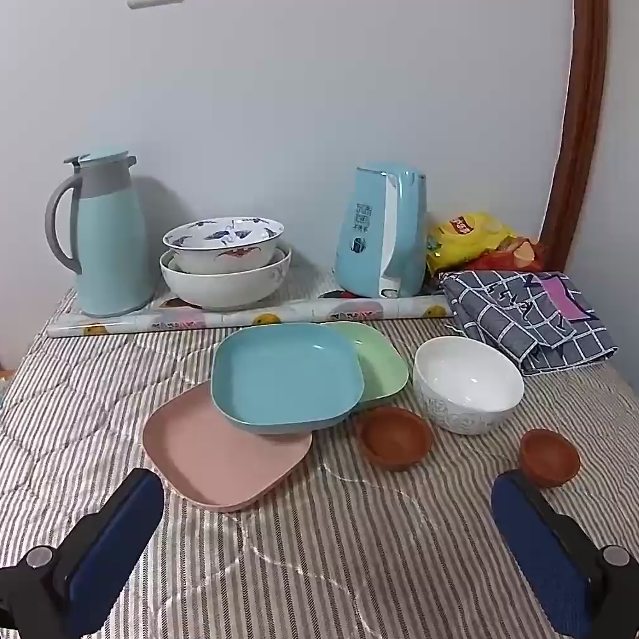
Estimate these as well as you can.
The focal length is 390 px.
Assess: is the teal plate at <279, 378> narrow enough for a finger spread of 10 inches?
yes
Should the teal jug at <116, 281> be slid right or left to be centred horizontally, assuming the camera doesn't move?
right
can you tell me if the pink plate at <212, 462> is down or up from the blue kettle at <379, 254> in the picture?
down
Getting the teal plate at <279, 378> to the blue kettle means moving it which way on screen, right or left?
right
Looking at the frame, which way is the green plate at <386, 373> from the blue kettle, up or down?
down
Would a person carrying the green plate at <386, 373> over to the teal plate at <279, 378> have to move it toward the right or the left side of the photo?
left
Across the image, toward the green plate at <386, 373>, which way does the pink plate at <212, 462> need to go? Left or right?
right
